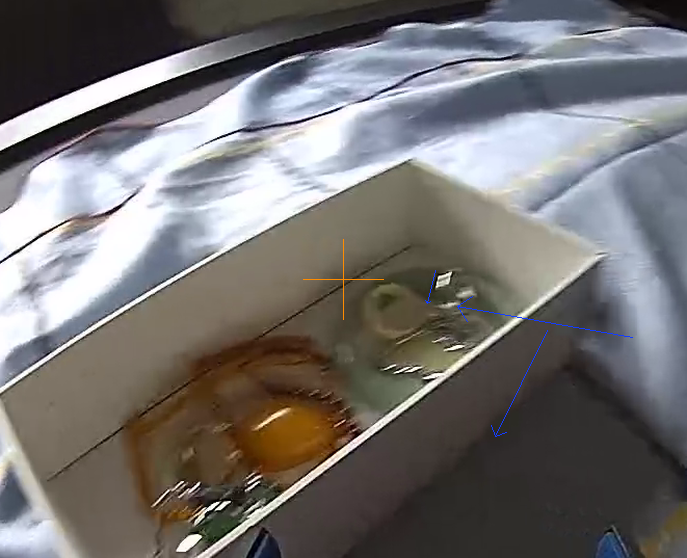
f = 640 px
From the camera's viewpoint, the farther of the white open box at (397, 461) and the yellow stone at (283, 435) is the yellow stone.
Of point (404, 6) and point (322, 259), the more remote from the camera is point (404, 6).
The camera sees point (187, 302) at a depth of 22 centimeters.
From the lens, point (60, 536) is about 14 centimeters away.
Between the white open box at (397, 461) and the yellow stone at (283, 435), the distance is 4 centimeters.
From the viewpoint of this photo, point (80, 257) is 31 centimeters away.
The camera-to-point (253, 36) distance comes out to 55 centimeters.
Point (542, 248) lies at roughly 22 centimeters from the camera.
